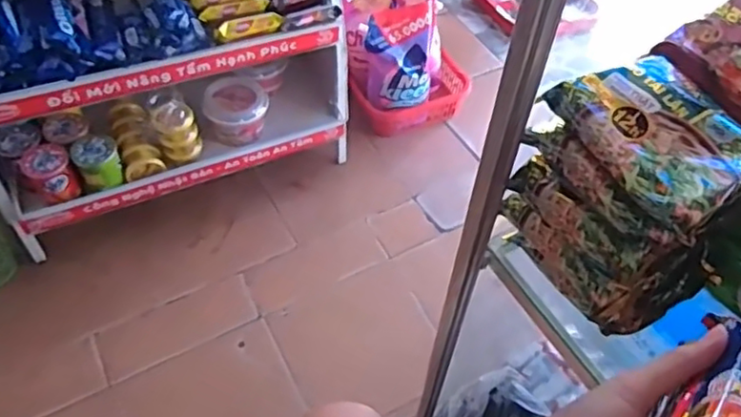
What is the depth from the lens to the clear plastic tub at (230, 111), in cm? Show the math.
Edge pixels: (235, 75), (235, 146)
Actual size across the view ≈ 16.3 cm
Size in the image = 146 - 75 = 71 px
Focal length ≈ 630 px
Distance from the camera = focal length · actual size / size in the image = 630 · 16.3 / 71 = 144.6 cm
